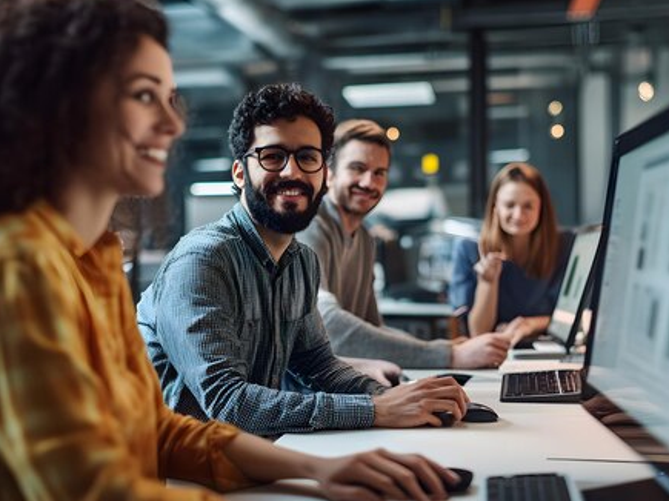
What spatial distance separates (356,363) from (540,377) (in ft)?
1.58

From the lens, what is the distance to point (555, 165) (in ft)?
25.2

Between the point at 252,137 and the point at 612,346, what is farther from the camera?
the point at 252,137

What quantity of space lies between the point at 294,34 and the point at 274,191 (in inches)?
232

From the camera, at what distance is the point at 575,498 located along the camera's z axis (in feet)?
3.55

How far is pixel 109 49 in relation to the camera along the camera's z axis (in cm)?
96

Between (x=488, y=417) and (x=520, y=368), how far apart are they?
84cm

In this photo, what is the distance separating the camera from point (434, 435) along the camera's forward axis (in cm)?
148

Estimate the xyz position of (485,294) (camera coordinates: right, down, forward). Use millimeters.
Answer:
(566, 165, 3204)

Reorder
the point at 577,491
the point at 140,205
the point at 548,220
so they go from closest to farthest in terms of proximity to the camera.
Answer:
the point at 577,491 → the point at 140,205 → the point at 548,220

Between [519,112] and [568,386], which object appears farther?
[519,112]

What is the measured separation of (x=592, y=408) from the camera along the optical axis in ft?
5.05

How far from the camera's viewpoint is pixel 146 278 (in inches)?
145

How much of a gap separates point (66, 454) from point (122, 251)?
0.43 meters

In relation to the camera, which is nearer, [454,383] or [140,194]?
[140,194]

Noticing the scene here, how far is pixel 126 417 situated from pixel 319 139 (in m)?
1.01

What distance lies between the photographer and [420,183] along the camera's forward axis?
8.04m

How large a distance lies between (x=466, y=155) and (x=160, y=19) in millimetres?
6684

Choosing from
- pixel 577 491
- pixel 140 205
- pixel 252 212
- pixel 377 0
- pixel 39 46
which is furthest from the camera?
pixel 377 0

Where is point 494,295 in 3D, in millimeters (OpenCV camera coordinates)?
(600, 170, 3201)

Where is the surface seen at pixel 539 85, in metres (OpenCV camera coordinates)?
(1.87, -1.51, 7.82)

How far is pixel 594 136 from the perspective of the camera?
24.9ft

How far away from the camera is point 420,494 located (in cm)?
108
